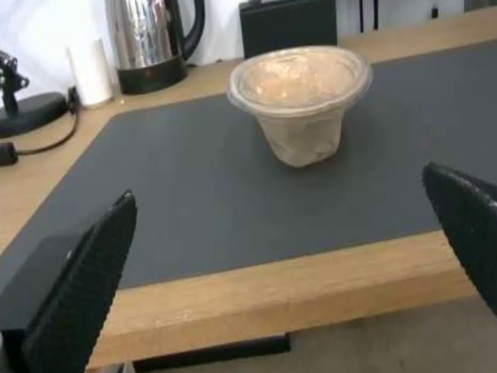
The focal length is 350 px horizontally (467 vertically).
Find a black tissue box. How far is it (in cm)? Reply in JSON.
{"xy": [302, 19], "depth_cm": 72.0}
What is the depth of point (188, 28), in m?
0.822
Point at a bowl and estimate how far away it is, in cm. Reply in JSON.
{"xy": [299, 91], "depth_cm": 44.5}
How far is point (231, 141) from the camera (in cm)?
44.7
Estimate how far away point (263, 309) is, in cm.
22.8
